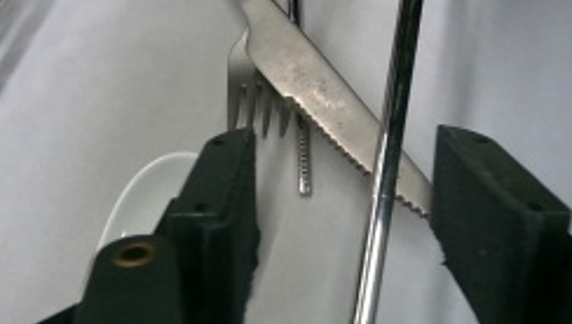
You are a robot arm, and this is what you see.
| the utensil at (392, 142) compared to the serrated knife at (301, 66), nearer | the utensil |
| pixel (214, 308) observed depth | 0.08m |
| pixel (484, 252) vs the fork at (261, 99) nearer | pixel (484, 252) |
